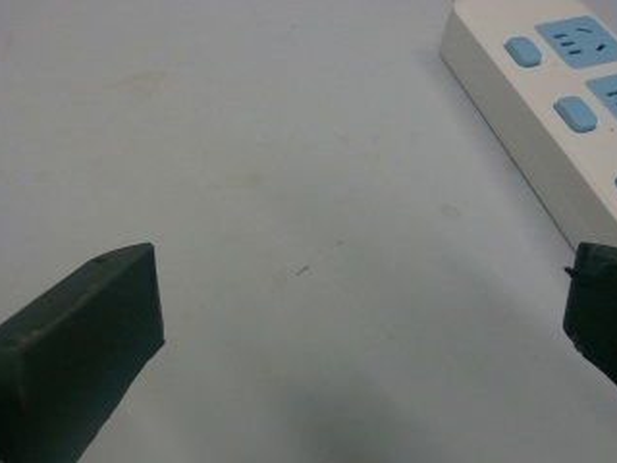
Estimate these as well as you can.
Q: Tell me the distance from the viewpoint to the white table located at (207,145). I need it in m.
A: 0.201 m
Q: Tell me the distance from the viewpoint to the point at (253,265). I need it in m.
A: 0.169 m
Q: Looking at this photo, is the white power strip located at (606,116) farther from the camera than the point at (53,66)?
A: no
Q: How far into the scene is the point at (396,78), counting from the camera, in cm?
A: 22.6 cm
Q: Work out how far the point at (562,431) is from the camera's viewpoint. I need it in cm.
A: 13.7 cm
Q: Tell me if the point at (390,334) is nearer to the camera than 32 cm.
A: yes
